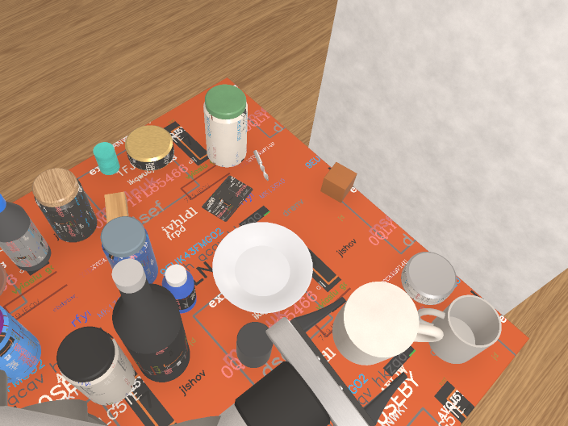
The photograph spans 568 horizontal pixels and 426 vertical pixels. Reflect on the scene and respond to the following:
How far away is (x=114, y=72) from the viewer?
2.21 m

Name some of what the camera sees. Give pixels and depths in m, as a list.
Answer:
- plate (262, 267): 0.832 m
- mug (467, 324): 0.809 m
- cylinder (253, 344): 0.710 m
- bottle (181, 286): 0.718 m

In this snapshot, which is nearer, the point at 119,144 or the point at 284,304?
the point at 284,304

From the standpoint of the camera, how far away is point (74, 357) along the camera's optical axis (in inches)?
23.39

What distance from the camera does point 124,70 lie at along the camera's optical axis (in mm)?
2221

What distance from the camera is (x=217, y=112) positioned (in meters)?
0.81

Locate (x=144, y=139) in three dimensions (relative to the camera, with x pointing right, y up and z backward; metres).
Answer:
(-0.254, 0.132, -0.910)

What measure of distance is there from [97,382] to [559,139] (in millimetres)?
907

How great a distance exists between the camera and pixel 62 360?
0.59 metres

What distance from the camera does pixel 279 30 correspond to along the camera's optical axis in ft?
8.03

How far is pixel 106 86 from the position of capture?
216.3 centimetres

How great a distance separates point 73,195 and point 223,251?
0.24 m

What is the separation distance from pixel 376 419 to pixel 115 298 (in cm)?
48.1

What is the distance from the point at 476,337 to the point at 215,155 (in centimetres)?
53.7

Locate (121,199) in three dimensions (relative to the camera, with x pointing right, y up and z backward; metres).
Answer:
(-0.277, 0.023, -0.854)

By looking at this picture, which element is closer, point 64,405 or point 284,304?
point 64,405

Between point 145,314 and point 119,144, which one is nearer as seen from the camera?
point 145,314

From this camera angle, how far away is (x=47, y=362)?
0.73 metres
